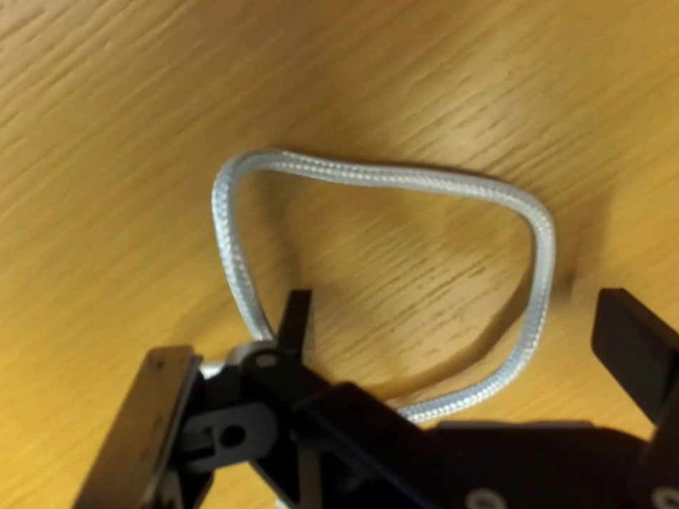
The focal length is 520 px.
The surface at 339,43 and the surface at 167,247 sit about 79 millimetres from each other.
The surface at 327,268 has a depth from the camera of 165 millimetres.
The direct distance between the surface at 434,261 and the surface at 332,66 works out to 67 millimetres.
